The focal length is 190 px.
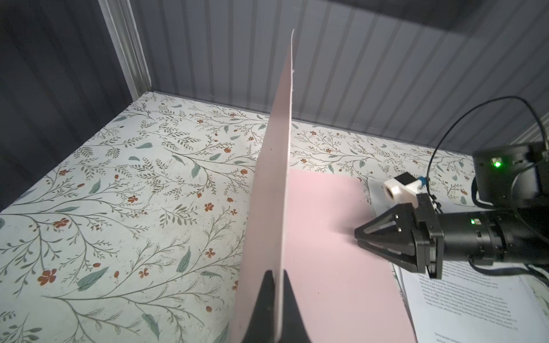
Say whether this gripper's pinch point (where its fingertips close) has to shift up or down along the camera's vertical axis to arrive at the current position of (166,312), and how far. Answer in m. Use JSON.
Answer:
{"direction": "down", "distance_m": 0.112}

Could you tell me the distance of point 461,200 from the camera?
1.545 ft

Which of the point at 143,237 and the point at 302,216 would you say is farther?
the point at 302,216

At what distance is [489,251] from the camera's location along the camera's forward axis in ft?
0.723

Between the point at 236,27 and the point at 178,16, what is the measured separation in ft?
0.476

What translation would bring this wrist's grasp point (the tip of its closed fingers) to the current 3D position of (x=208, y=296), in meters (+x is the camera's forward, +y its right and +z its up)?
(0.161, -0.088, -0.104)

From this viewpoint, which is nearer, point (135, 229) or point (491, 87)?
point (135, 229)

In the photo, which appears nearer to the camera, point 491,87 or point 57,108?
point 57,108

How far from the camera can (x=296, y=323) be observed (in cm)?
6.4

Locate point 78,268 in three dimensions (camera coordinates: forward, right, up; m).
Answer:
(0.253, -0.259, -0.119)

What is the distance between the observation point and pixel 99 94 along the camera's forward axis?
0.471 m

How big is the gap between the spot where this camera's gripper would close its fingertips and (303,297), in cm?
22.0

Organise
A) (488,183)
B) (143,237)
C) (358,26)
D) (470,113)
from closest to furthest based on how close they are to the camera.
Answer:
(488,183) < (143,237) < (358,26) < (470,113)

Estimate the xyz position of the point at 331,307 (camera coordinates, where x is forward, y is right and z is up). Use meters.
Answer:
(0.273, 0.081, -0.180)

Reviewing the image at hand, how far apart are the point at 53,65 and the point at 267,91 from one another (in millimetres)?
457

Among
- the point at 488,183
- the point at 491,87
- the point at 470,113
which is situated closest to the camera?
the point at 488,183

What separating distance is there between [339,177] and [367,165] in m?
0.108

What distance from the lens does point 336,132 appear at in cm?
58.6

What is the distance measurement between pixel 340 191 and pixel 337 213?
0.194 feet

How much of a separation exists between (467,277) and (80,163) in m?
0.727

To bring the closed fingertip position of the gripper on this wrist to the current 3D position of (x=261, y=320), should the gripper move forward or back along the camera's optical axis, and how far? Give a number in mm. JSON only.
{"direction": "back", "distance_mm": 29}

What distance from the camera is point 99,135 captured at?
413 millimetres

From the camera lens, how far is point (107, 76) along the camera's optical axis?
0.484 m

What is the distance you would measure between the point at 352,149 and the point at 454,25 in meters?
0.340

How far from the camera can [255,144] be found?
0.485m

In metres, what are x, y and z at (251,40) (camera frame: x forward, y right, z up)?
(0.501, -0.061, 0.319)

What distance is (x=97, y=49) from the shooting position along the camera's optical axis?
1.466ft
